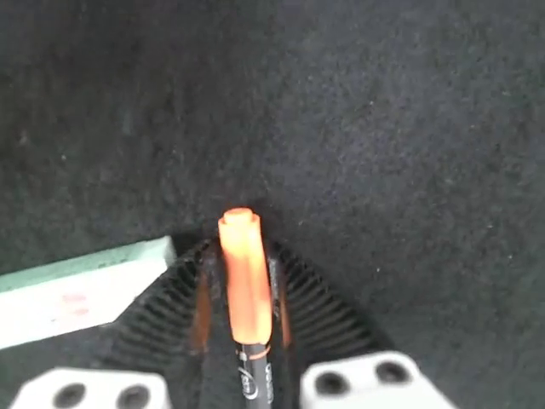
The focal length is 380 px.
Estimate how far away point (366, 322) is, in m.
0.095
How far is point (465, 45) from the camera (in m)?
0.125
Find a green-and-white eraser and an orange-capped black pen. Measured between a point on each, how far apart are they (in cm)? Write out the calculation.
Green-and-white eraser: pixel (77, 294), depth ~ 12.9 cm
Orange-capped black pen: pixel (245, 273), depth ~ 12.7 cm
Offset across the image ~ 5.7 cm
Depth offset = 12.9 - 12.7 = 0.2 cm
Straight-line distance = sqrt(offset across the image**2 + depth offset**2) = sqrt(5.7**2 + 0.2**2) = 5.7 cm
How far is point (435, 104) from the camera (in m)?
0.129
